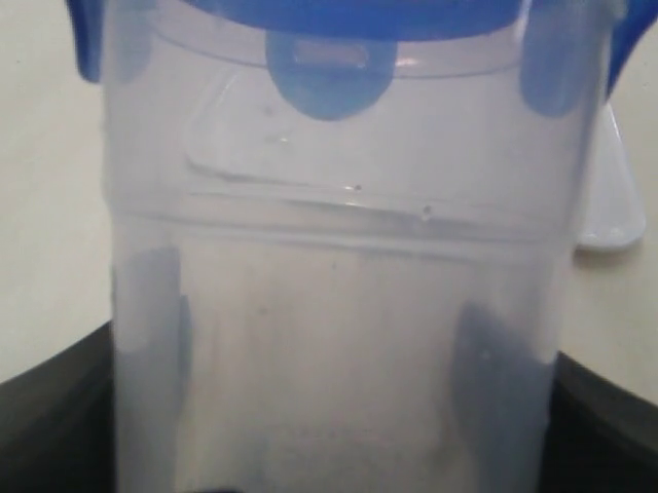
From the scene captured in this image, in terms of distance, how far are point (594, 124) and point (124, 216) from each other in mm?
272

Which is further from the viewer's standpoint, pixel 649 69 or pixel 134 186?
pixel 649 69

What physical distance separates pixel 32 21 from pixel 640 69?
45.5 cm

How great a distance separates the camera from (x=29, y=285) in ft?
0.708

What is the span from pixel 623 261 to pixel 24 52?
39.1cm

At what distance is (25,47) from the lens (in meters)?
0.360

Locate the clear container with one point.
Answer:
[339, 257]

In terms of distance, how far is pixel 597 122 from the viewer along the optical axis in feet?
1.020

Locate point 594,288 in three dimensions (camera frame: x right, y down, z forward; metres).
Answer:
(0.118, 0.029, 0.226)

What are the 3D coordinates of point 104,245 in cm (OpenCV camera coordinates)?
(-10.2, 1.0, 23.3)

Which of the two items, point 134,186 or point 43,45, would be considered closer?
point 134,186

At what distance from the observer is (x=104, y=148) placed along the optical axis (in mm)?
280

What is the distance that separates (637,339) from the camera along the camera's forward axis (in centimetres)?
20.7

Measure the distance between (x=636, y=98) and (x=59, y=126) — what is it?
366 mm

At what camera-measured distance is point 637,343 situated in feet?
0.676

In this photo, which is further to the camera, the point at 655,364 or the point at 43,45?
the point at 43,45

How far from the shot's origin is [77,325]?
0.203 m

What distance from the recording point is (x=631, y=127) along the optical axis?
1.038 ft
